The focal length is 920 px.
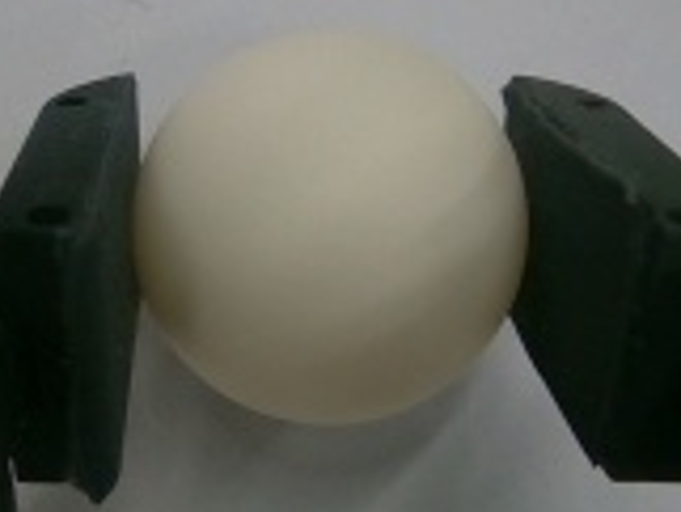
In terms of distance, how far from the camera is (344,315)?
3.02 inches

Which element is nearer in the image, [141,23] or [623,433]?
[623,433]

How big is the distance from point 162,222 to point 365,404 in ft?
0.081

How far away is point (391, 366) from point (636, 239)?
2.4 centimetres

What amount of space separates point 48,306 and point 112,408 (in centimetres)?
1.2

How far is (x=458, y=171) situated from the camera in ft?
0.270

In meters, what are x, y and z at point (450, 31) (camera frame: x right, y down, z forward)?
(0.016, -0.033, 0.138)

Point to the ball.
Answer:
(332, 226)

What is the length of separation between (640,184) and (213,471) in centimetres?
5.6

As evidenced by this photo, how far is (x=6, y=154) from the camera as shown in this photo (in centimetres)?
11.4

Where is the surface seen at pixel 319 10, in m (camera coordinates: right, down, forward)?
(-0.003, -0.036, 0.134)

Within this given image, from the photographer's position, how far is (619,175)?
86 millimetres

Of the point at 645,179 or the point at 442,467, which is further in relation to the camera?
the point at 442,467

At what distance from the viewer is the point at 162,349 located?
11.0 cm

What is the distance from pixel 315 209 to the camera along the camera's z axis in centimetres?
7.6

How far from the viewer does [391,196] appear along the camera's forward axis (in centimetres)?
7.7

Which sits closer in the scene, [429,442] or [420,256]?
[420,256]

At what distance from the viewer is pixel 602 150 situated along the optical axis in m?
0.091
